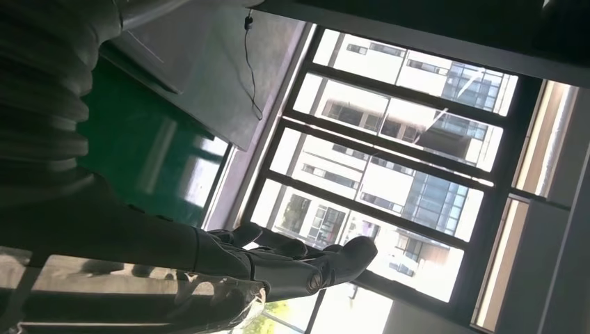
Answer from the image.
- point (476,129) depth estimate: 2.76 metres
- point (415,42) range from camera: 0.36 metres
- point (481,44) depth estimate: 0.33 metres
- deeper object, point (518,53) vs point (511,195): Point (511,195)
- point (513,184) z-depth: 2.55 metres
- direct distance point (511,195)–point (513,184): 0.11 metres
